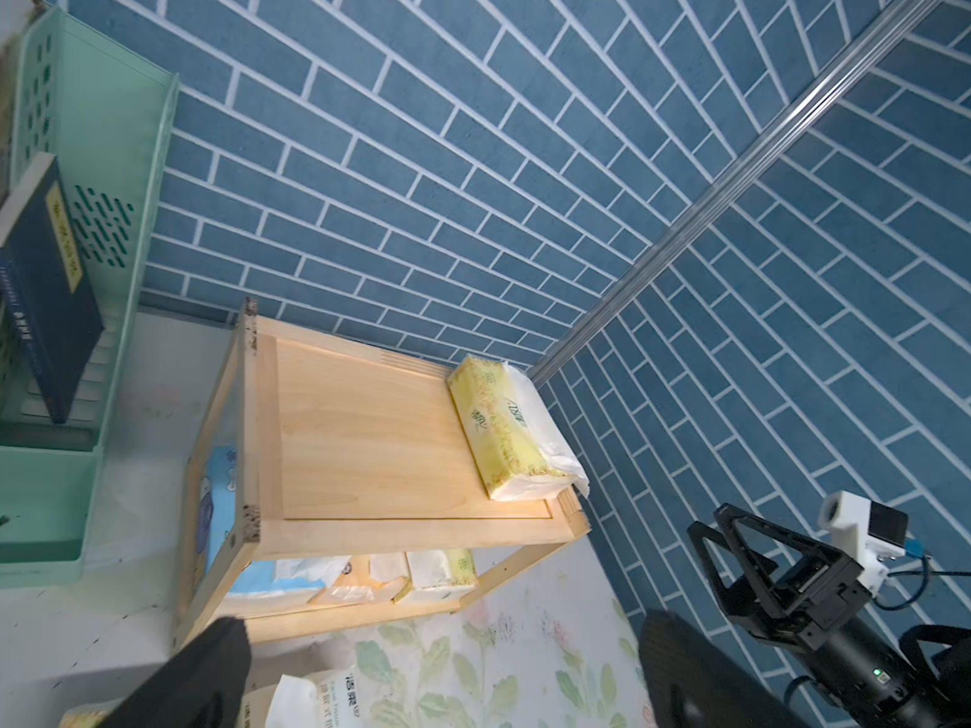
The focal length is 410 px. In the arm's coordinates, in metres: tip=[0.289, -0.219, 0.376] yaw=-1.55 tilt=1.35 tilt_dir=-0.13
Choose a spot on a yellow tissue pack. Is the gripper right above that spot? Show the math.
Yellow tissue pack: at (528, 467)
Spot straight below the gripper: below the picture
Error right in the picture ≈ 0.160 m
Error up in the picture ≈ 0.176 m
Picture right, in the arm's axes = (cos(yaw), sin(yaw)) = (cos(-1.55), sin(-1.55)) = (0.021, -1.000)
Picture up, in the arm's axes = (-sin(yaw), cos(yaw)) = (1.000, 0.021)
Move = error right × picture right + error up × picture up = 0.160 × (0.021, -1.000) + 0.176 × (1.000, 0.021) = (0.179, -0.156) m
New position = tip + move = (0.289, -0.219) + (0.179, -0.156) = (0.468, -0.375) m
Length of the move = √(0.179² + (-0.156)²) = 0.237 m
Lined up (within 0.02 m)? 0.237 ≥ 0.02, so no
